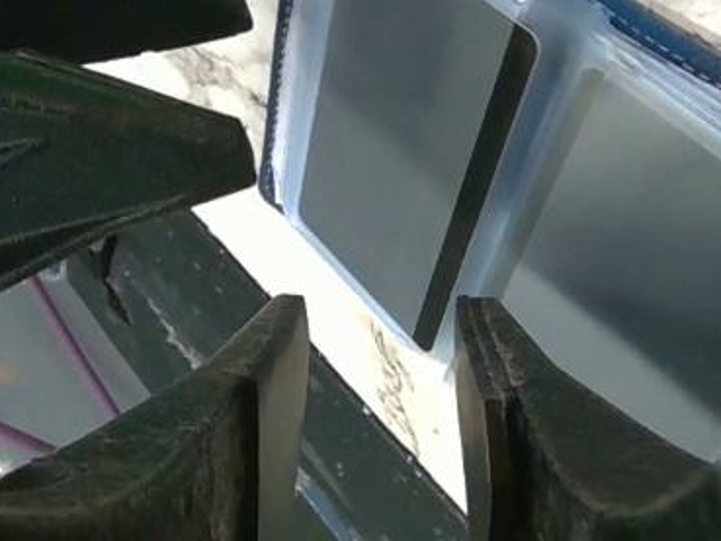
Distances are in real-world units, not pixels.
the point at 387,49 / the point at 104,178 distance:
61 mm.
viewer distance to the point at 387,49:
171 mm.
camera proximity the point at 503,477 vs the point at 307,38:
The point at 503,477.
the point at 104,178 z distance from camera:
153 mm.
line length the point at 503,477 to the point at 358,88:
119 mm.
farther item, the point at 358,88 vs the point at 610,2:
The point at 358,88.
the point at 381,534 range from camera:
282 mm.
